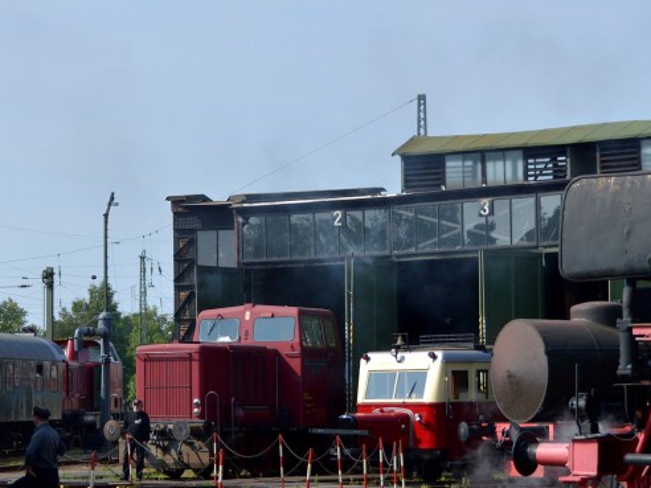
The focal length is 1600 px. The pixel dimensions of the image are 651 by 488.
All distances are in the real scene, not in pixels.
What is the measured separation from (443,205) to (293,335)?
1229 cm

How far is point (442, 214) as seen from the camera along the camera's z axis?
4291cm

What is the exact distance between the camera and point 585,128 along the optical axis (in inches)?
2000

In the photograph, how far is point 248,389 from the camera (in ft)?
100

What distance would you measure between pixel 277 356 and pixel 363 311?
1308cm

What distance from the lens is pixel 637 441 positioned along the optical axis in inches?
588

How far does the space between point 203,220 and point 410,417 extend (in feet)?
68.5

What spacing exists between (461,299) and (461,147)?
8190 millimetres

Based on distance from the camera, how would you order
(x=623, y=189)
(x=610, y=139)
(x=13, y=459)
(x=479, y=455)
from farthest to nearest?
(x=610, y=139) > (x=13, y=459) > (x=479, y=455) > (x=623, y=189)

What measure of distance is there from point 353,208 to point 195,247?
6987mm

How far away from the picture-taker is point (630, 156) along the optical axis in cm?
4743

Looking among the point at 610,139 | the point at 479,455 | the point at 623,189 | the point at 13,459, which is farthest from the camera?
the point at 610,139

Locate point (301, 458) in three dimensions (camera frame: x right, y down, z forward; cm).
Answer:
(-47, 397, 2994)

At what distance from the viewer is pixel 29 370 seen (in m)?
43.5

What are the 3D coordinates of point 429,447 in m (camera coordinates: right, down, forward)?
(1.80, 3.58, 28.65)

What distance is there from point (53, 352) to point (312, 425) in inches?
653

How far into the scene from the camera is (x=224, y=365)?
30.2 m

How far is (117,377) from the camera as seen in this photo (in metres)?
44.9

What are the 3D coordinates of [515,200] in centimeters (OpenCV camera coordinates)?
(483, -113, 4177)

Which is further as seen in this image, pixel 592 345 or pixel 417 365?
pixel 417 365

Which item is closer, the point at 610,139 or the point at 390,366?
the point at 390,366

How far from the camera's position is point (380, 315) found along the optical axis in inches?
1748
